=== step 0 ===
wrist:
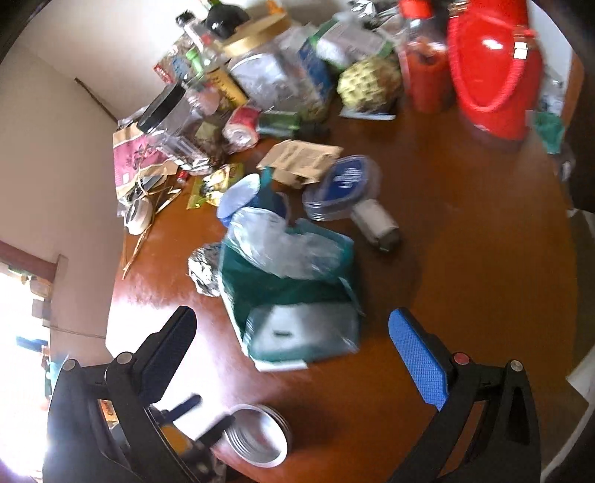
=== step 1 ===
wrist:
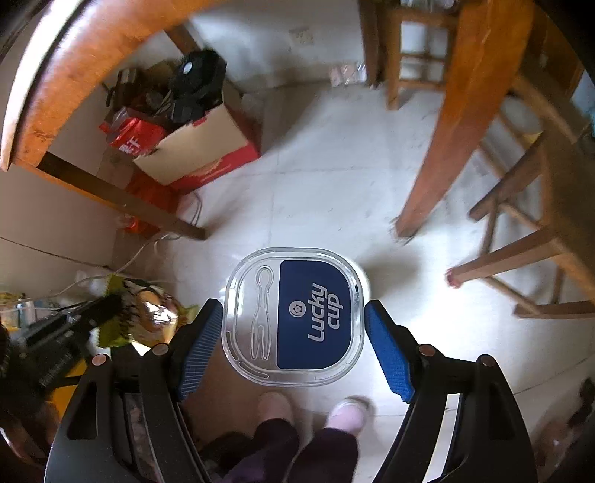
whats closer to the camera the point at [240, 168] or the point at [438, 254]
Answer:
point at [438, 254]
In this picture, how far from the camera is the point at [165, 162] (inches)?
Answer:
25.1
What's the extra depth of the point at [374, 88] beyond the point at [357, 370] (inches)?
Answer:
7.4
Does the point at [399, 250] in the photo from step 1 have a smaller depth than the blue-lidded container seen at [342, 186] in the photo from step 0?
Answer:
no
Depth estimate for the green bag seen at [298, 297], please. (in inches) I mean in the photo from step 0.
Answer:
6.3
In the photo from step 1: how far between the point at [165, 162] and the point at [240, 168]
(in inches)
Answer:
11.1
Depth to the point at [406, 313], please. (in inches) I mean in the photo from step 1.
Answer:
21.7
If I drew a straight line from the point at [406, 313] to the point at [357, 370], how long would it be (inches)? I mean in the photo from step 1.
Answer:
8.2
